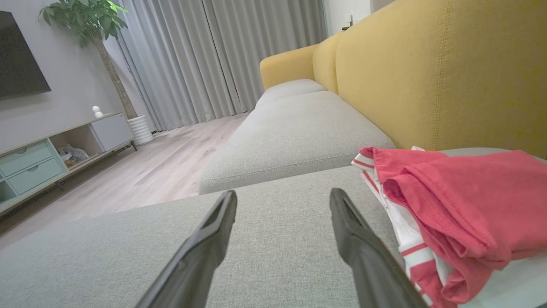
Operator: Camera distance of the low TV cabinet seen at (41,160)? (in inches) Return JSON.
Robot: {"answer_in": 71}
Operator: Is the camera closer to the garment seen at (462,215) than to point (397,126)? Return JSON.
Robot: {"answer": true}
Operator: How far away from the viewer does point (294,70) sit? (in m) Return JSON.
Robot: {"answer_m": 2.68}
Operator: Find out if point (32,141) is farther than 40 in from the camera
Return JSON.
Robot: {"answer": true}
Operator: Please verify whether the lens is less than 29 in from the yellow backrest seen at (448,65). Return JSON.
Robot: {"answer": true}
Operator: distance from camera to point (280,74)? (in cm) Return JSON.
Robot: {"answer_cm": 275}
